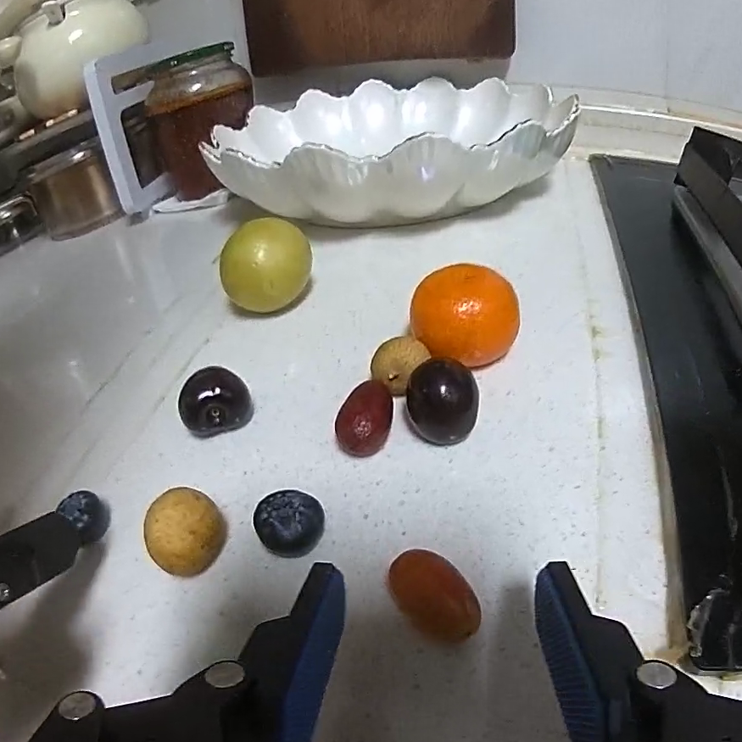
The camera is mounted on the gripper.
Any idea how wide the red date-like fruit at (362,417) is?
roughly 1.9 centimeters
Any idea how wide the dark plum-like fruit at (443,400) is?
roughly 2.6 centimeters
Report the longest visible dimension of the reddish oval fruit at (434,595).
Roughly 2.9 centimeters at its longest.
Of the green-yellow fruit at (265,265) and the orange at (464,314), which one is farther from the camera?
The green-yellow fruit is deeper.
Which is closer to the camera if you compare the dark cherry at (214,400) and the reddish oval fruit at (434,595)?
Looks like the reddish oval fruit.
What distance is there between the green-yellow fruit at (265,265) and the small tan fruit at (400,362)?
Somewhere around 9.4 centimeters.
